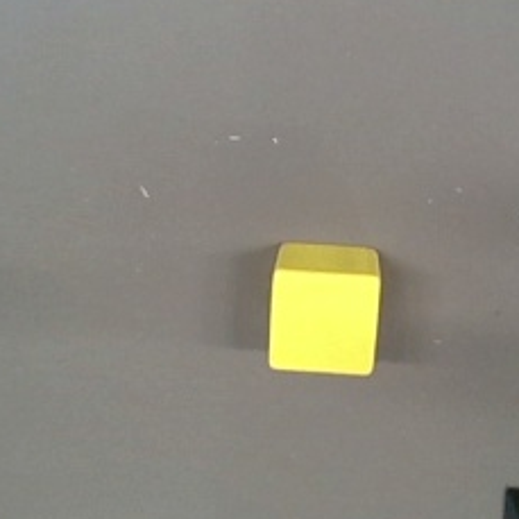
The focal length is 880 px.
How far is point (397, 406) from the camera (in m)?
0.468
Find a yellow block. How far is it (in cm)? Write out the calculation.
Position in the image: (322, 286)
Opposite edges: (320, 373), (328, 246)
Apparent size = sqrt((328 - 320)^2 + (373 - 246)^2) = 127 px
Physical size: about 6.2 cm
Depth = focal length * physical size / apparent size = 880 * 6.2 / 127 = 43.0 cm
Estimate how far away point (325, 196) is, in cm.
44.4
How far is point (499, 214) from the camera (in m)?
0.443
